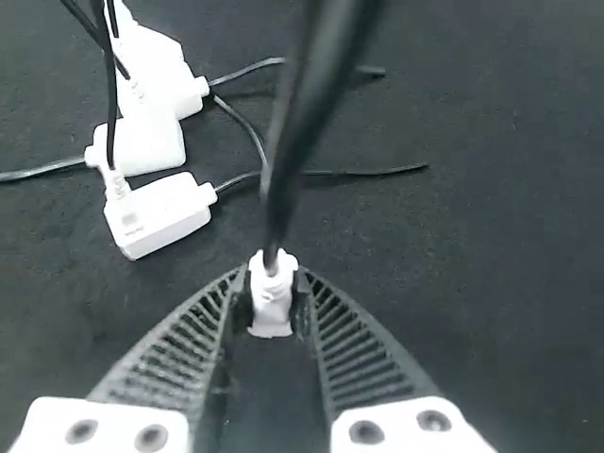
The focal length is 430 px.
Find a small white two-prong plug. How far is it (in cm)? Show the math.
Position in the image: (270, 299)
Opposite edges: (251, 293), (291, 293)
Size in pixels = 291 - 251 = 40 px
Real size ≈ 1.2 cm
Depth = focal length × real size / size in pixels = 430 × 1.2 / 40 = 12.9 cm
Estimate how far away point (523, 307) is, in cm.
21.6
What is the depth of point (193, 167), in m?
0.259
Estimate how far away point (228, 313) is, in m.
0.108
